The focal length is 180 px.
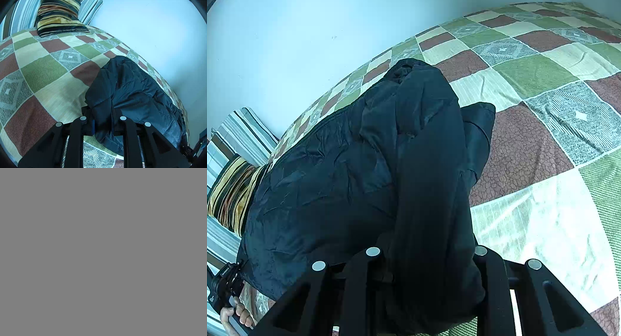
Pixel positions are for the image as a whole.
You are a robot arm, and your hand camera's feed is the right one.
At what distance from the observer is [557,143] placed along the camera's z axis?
122mm

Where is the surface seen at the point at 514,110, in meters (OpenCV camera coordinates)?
(0.107, -0.063, 0.168)

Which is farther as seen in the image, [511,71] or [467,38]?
[467,38]

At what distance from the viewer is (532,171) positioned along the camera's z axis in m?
0.124

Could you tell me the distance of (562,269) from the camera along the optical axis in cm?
7.3

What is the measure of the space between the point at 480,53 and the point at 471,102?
156mm

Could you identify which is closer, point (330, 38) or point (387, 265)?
point (387, 265)

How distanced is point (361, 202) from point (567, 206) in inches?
6.72

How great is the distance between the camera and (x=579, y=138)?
0.110 m

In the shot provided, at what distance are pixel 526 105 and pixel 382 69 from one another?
43.1cm

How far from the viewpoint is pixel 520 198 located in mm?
118

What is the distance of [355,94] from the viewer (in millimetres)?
463

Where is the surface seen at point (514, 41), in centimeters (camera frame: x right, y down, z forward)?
(18.8, -24.9, 25.0)

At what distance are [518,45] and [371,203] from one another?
0.353 meters

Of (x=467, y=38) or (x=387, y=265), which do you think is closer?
(x=387, y=265)

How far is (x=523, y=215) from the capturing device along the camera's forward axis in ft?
0.362

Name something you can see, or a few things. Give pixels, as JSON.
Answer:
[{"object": "jacket", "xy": [353, 166]}]

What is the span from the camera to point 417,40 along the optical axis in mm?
500
